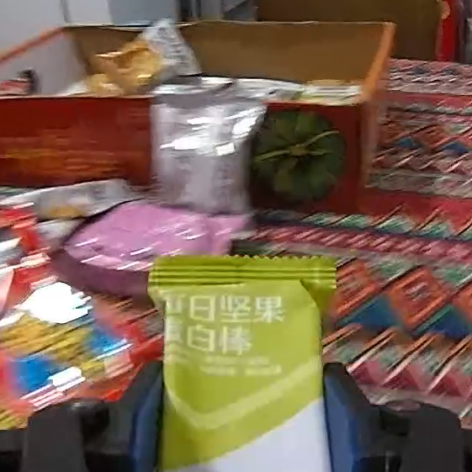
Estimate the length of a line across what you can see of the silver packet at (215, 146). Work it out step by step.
Physical size ≈ 5.8 cm
Edges: (153, 136), (249, 152)
Apparent size = √((249 − 153)² + (152 − 136)²) = 97 px
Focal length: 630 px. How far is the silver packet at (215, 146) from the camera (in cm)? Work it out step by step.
Distance from the camera = focal length × physical size ÷ apparent size = 630 × 5.8 ÷ 97 = 37.7 cm
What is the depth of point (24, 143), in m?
0.41
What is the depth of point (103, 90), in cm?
55.6
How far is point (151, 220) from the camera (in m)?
0.34
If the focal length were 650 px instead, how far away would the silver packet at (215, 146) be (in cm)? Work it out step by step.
Distance from the camera = focal length × physical size ÷ apparent size = 650 × 5.8 ÷ 97 = 38.9 cm
